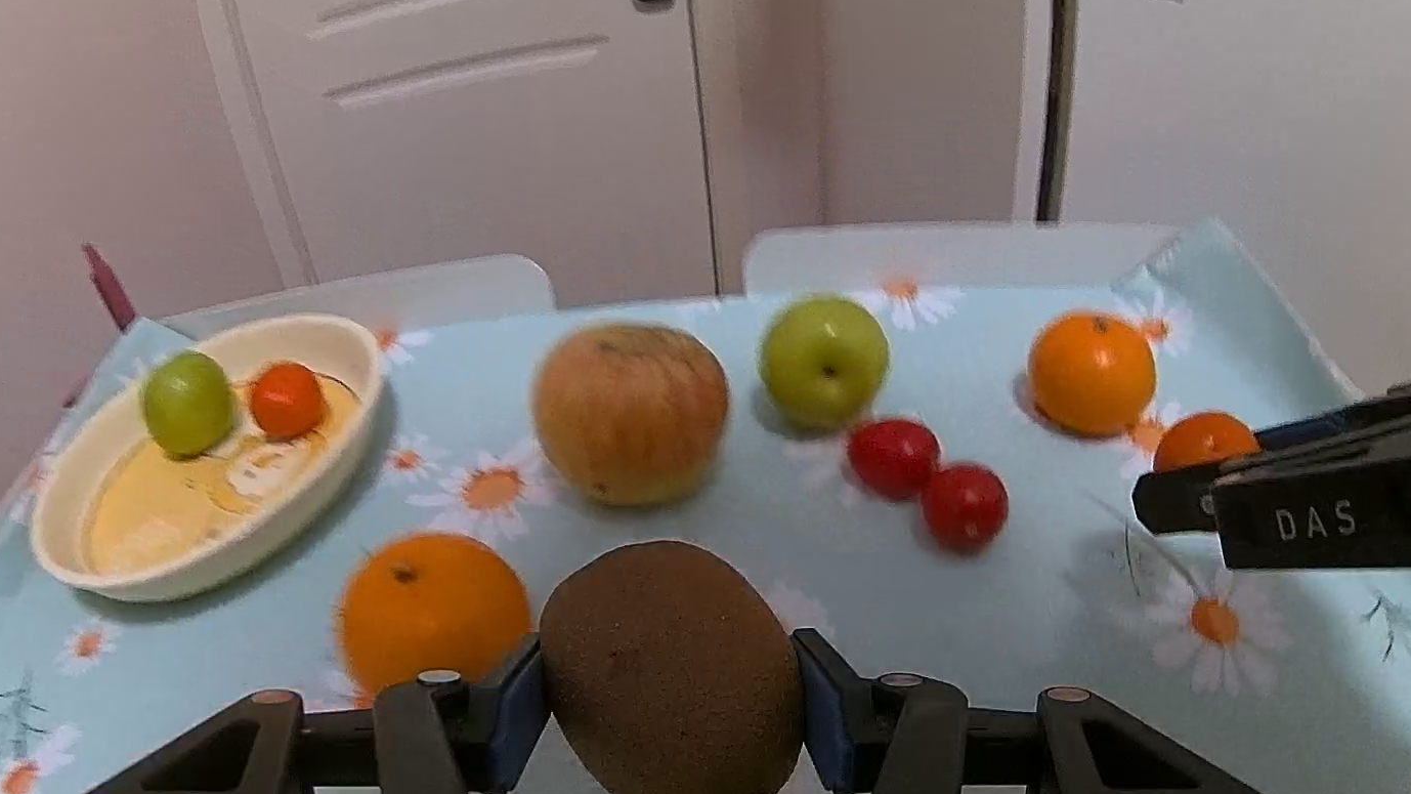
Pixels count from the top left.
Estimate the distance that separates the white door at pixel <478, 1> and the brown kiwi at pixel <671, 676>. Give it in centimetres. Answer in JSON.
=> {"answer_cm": 121.8}
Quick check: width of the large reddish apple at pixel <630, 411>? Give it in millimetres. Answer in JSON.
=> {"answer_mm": 69}
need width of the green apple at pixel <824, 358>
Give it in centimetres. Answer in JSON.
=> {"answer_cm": 5.4}
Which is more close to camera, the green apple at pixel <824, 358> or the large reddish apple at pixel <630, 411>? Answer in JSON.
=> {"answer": "large reddish apple"}
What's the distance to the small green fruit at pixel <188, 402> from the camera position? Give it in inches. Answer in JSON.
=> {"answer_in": 12.8}
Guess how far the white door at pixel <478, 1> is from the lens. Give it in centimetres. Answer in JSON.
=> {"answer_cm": 100.9}
